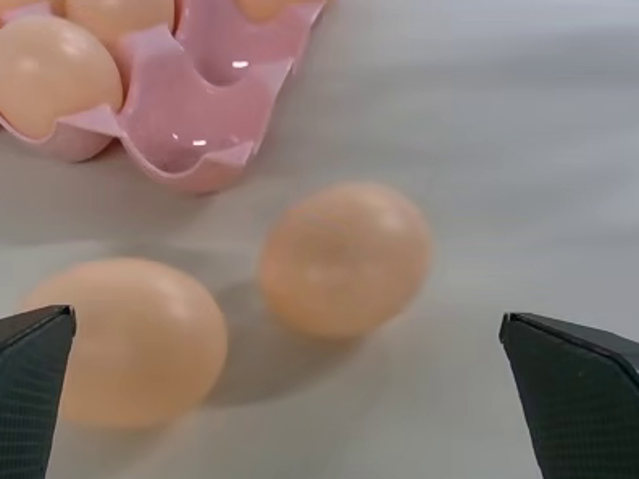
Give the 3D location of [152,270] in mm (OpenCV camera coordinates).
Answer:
(-37, 7, 136)

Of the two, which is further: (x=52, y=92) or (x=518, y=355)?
(x=52, y=92)

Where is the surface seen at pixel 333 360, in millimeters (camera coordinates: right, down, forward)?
(3, 31, 162)

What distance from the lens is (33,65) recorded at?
0.578 feet

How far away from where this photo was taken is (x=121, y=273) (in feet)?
0.433

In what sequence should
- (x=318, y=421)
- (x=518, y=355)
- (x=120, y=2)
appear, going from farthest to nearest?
(x=120, y=2) > (x=318, y=421) > (x=518, y=355)

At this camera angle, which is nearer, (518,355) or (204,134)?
(518,355)

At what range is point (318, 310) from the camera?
0.474 ft

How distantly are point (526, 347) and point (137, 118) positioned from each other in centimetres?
14.0

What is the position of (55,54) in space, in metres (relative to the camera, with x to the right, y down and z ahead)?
(-0.075, -0.053, 0.178)

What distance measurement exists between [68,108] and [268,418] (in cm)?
10.7

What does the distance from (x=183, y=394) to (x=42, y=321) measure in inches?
2.01

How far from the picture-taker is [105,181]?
21.5 centimetres

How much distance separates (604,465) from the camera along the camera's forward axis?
77 millimetres

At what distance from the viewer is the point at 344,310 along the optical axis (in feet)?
0.474

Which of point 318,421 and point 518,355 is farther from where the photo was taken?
point 318,421

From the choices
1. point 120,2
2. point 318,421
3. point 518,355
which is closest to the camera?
point 518,355

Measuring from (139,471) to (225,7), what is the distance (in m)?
0.175

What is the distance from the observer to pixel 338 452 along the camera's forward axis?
14.2cm

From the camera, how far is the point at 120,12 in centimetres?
20.5

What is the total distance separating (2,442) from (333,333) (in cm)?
9.3

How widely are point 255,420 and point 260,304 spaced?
0.126ft

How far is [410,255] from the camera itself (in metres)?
0.149
